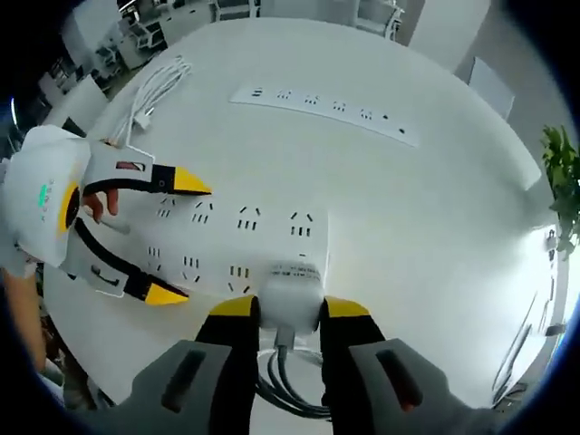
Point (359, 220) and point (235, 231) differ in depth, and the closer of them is point (235, 231).
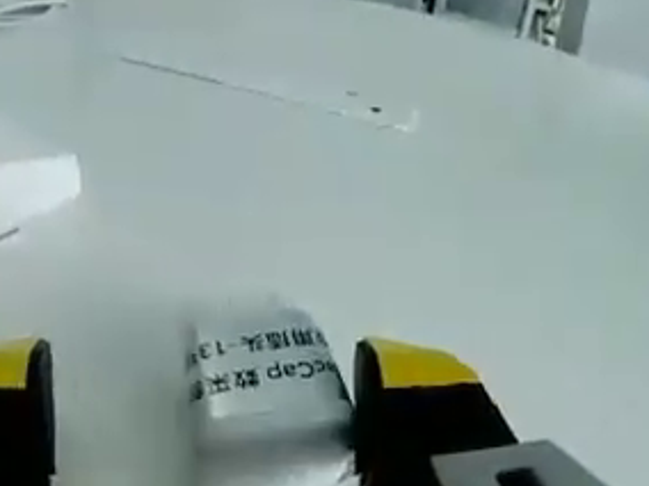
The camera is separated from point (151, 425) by 12.4cm.
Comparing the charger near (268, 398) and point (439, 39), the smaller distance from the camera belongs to the charger near (268, 398).
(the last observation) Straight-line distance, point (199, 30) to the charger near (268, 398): 46.4cm.
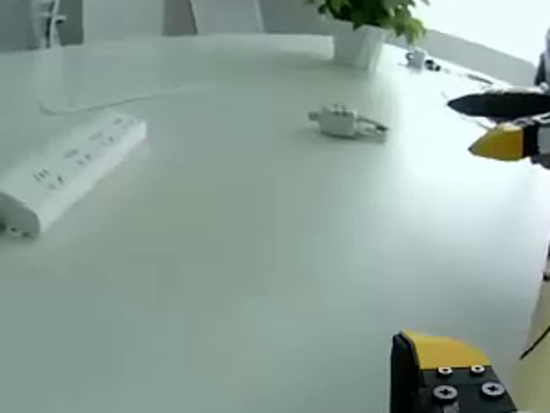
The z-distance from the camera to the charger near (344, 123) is 50.3cm.
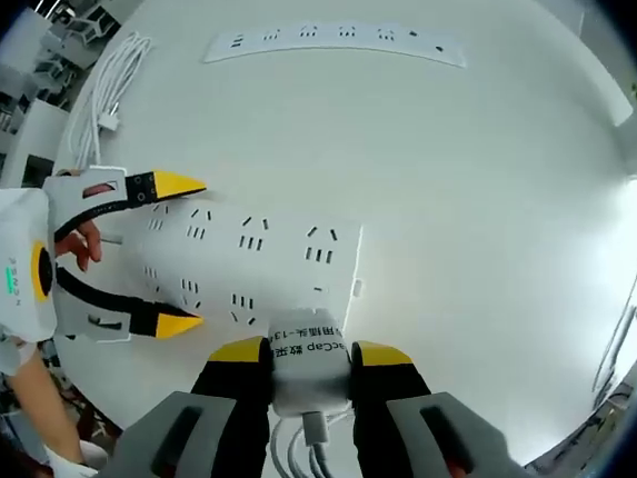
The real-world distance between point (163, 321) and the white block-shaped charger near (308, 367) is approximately 12.1cm.
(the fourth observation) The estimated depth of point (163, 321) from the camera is 13.6cm.
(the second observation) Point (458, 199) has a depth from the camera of 25.7cm.
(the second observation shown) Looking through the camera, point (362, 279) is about 19.3cm away.
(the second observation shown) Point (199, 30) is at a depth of 46.7cm.
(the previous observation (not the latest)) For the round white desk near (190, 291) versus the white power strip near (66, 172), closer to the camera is the round white desk.
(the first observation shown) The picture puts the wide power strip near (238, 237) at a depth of 15.4cm.
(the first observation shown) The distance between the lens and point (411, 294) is 16.9cm.
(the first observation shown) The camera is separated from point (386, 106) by 25.3cm.
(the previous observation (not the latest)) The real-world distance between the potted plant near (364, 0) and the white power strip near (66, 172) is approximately 85.4cm.
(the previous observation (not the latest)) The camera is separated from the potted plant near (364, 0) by 86.0cm.
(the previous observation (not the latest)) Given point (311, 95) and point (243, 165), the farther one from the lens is point (311, 95).
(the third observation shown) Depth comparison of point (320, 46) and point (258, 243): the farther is point (320, 46).
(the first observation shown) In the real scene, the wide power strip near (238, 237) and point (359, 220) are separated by 12.2cm, point to point.
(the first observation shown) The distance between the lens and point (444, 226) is 19.3cm.
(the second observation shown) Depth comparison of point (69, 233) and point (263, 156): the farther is point (263, 156).
